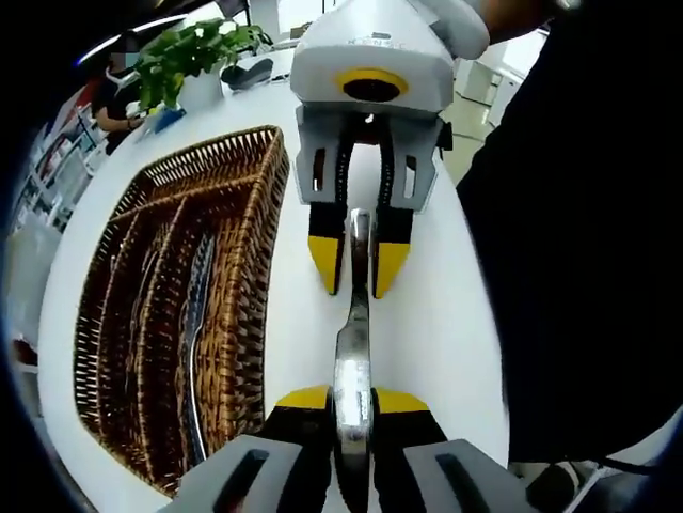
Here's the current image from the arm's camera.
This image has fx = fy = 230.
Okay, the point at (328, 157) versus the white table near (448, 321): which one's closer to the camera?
The closer one is the point at (328, 157).
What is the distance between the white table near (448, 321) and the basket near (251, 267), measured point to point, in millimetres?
approx 154 millimeters
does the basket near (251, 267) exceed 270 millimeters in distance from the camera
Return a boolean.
false
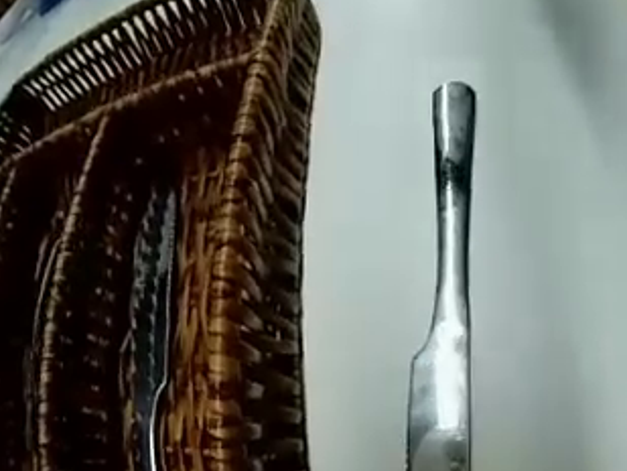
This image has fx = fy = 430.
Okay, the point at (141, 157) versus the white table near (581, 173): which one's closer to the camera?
The closer one is the white table near (581, 173).
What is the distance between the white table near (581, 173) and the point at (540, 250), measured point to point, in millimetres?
approx 41 millimeters
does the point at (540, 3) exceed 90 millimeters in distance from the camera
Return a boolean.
true
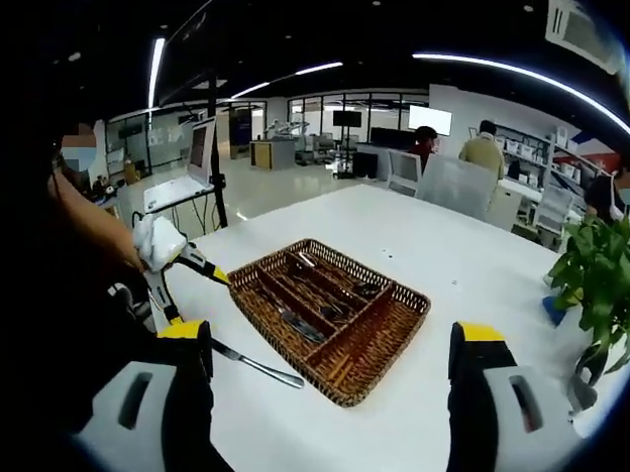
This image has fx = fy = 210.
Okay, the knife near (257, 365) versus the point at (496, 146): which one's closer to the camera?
The closer one is the knife near (257, 365).
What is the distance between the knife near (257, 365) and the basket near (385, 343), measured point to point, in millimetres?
approx 221 millimeters
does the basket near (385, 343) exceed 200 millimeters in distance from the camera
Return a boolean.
true
